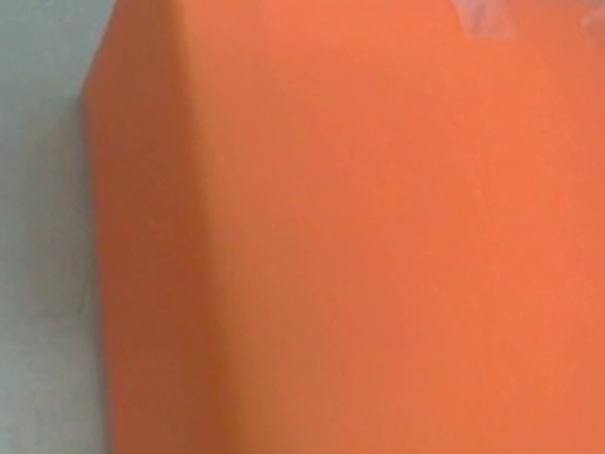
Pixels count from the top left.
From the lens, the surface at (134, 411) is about 8 inches away.
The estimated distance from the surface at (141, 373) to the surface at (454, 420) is 3 inches.
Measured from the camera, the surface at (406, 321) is 7 inches away.
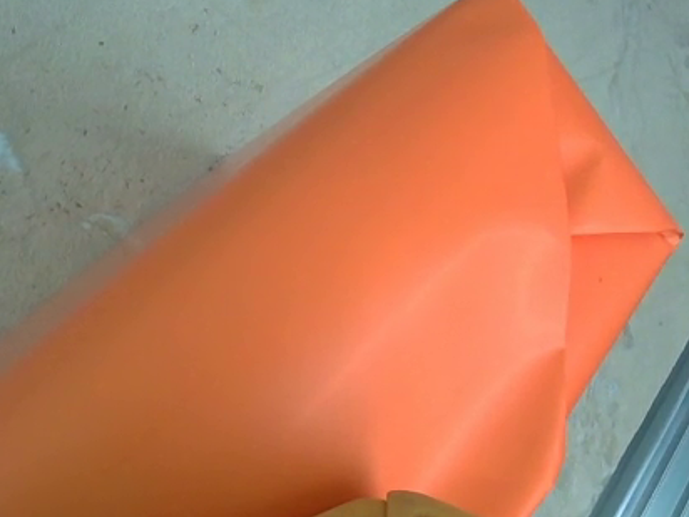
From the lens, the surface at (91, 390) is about 3 inches away.
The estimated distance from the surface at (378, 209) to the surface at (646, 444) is 13 inches.
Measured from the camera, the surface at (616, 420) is 14 inches away.
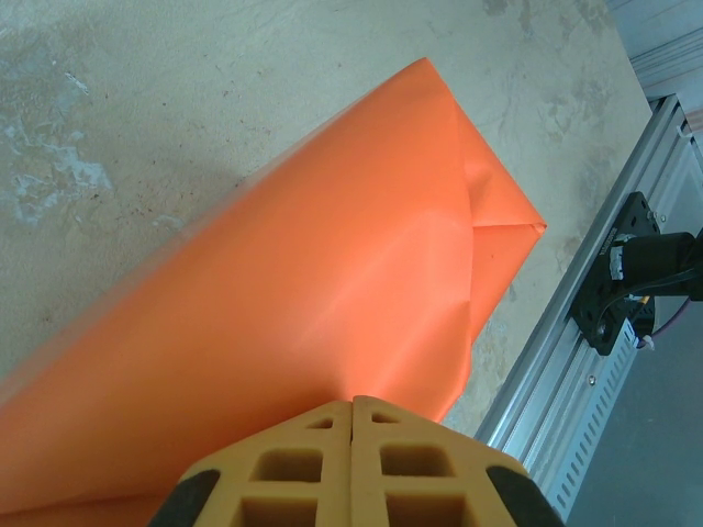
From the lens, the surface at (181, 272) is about 3 inches away.
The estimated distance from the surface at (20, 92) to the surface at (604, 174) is 20 inches.
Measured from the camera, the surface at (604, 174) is 18 inches away.
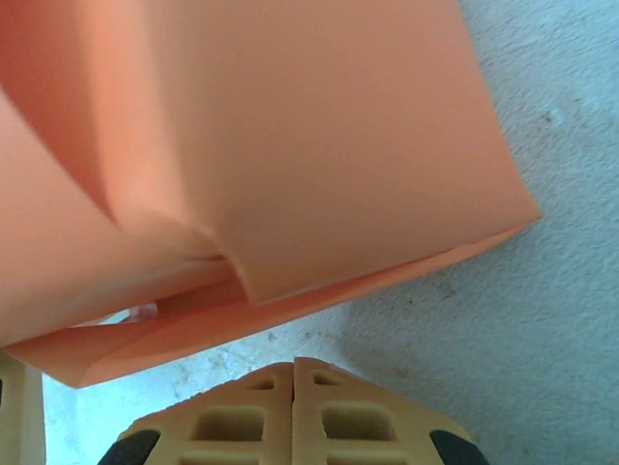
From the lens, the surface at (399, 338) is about 4 inches away.
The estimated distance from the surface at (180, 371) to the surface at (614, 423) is 5 inches.
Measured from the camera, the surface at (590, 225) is 3 inches away.
